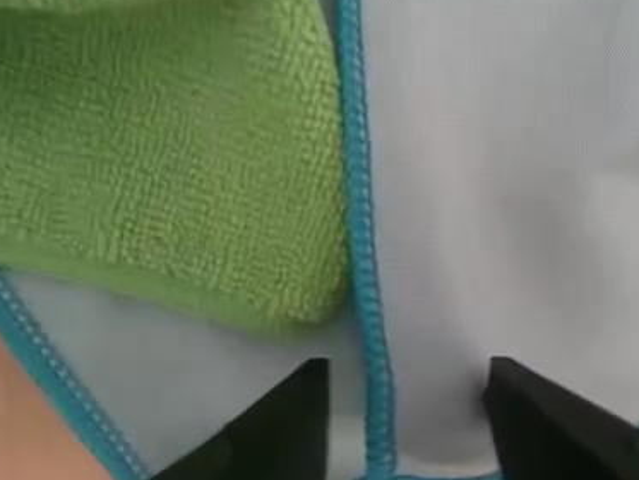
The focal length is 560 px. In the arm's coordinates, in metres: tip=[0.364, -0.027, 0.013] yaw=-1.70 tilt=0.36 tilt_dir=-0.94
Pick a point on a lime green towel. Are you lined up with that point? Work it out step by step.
Lime green towel: at (95, 146)
Where the gripper would land: (397, 375)
Gap right in the picture ≈ -0.057 m
Gap up in the picture ≈ 0.045 m
Picture right, in the arm's axes = (cos(yaw), sin(yaw)) = (cos(-1.70), sin(-1.70)) = (-0.129, -0.992)
Picture up, in the arm's axes = (-sin(yaw), cos(yaw)) = (0.992, -0.129)
Move = gap right * picture right + gap up * picture up = -0.057 * (-0.129, -0.992) + 0.045 * (0.992, -0.129) = (0.052, 0.051) m
New position = tip + move = (0.364, -0.027) + (0.052, 0.051) = (0.416, 0.024) m
Length of the move = sqrt(0.052^2 + 0.051^2) = 0.073 m
Lined up (within 0.02 m)? 0.073 >= 0.02, so no
